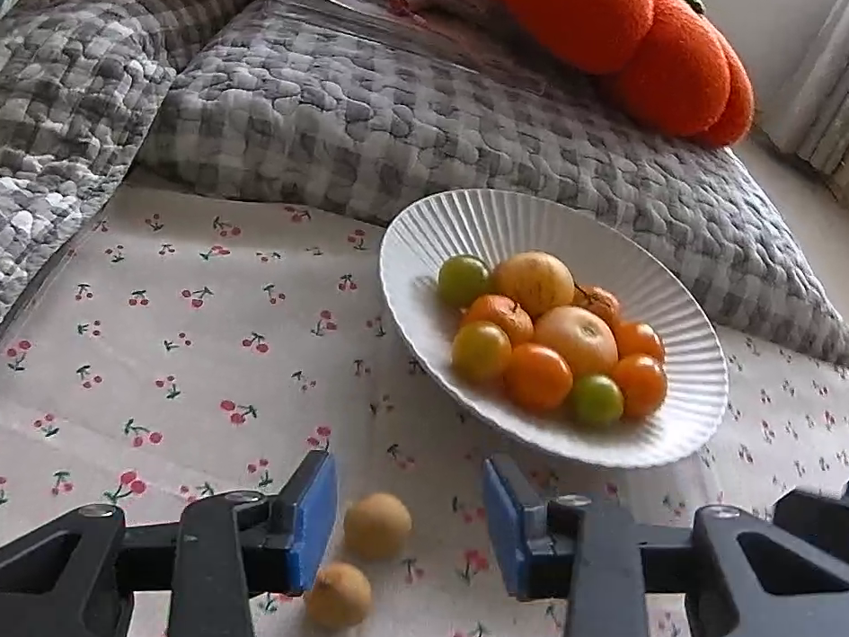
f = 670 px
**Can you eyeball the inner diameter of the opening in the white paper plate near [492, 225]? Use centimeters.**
19.4 cm

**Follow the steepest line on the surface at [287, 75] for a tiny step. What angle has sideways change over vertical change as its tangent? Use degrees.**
84°

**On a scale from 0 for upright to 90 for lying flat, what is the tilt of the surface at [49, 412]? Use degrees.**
90°

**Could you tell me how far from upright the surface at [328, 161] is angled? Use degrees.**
23°

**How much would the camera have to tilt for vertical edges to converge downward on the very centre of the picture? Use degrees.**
49°

